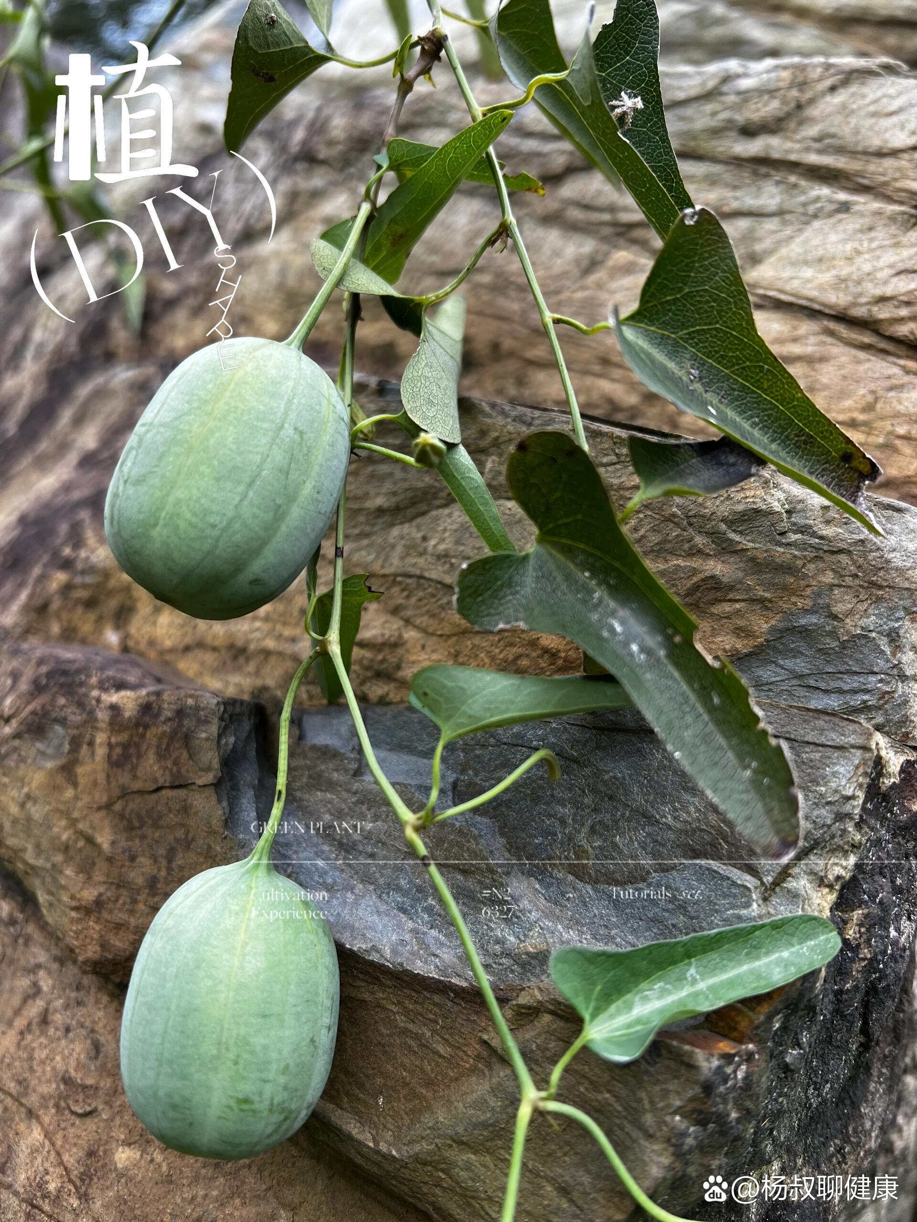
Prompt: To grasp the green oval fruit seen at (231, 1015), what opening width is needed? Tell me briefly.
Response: 3.4 centimetres wide.

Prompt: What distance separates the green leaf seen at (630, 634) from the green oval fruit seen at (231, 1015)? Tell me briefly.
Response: roughly 8.7 centimetres

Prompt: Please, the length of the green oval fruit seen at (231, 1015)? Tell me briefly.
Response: I'd guess 4.9 centimetres.

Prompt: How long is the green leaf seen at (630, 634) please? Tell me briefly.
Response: 7.5 centimetres end to end.

